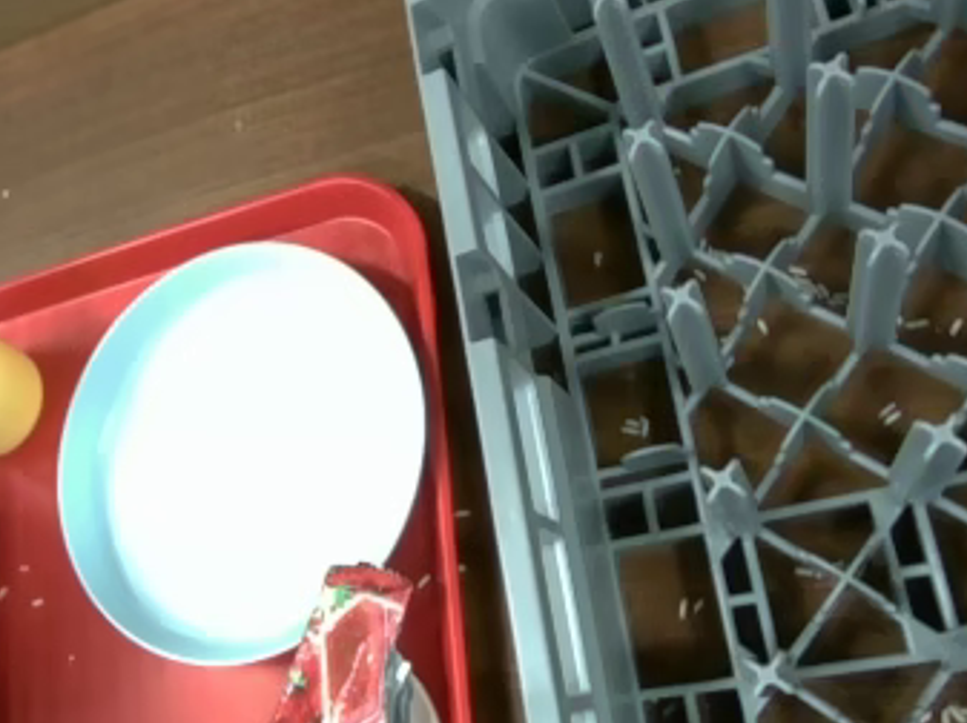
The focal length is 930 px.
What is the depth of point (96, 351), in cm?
43.3
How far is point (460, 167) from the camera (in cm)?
28.8
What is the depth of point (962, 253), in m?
0.297
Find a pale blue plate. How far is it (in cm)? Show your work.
Pixel: (239, 451)
Endpoints: (91, 598), (385, 304)
Size in pixels = sqrt((385 - 91)^2 + (598 - 304)^2) = 416 px
Physical size: about 18.6 cm
Distance from the camera = focal length * physical size / size in pixels = 930 * 18.6 / 416 = 41.6 cm
